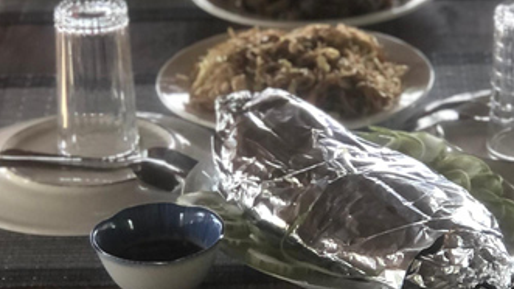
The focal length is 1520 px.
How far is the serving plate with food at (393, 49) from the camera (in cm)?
140.0
